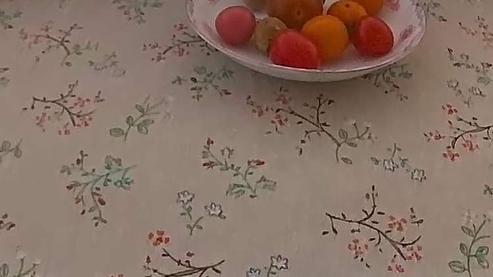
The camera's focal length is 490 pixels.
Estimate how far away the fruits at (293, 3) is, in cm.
35.2
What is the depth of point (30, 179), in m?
0.285
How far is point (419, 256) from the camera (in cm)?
24.2
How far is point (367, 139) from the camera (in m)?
0.298
